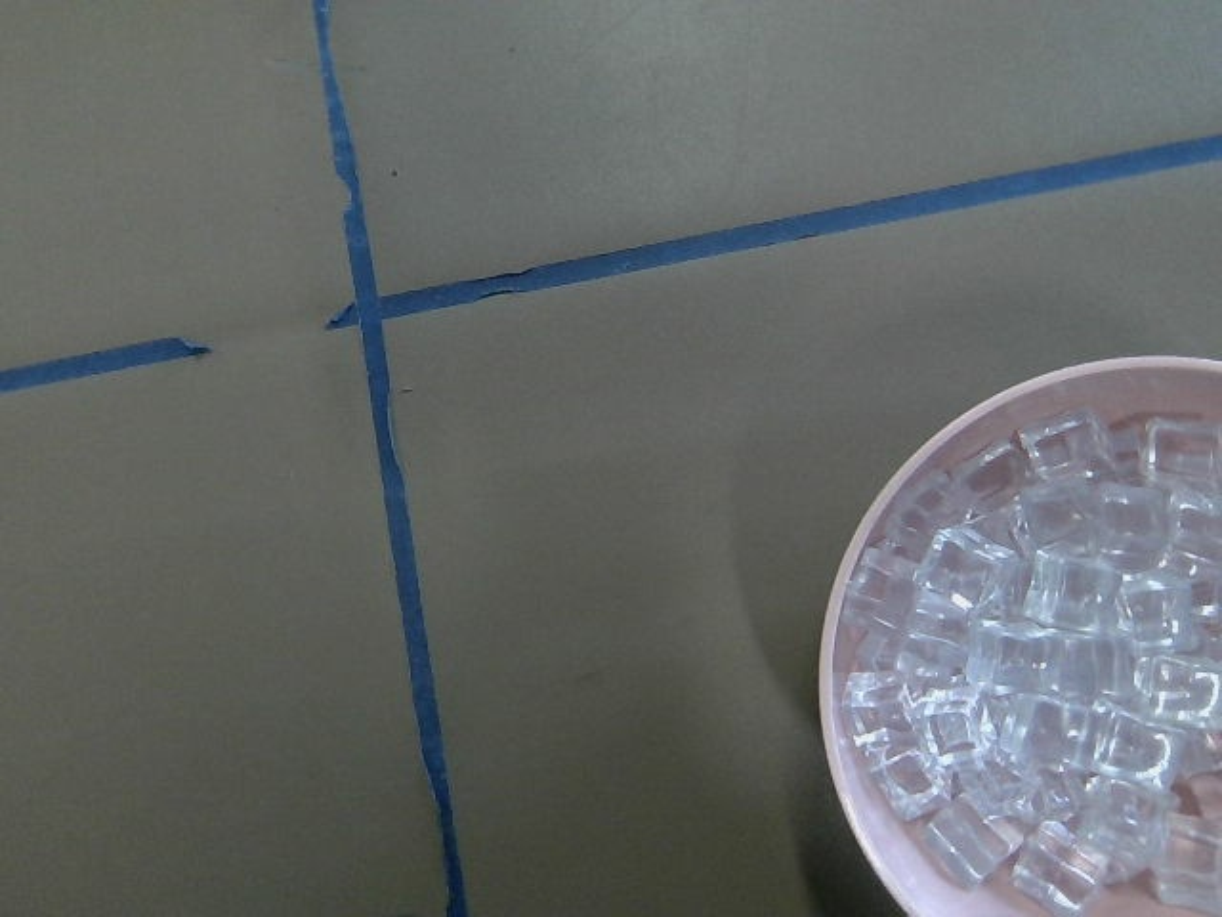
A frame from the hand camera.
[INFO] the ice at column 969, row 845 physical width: 0.028 metres
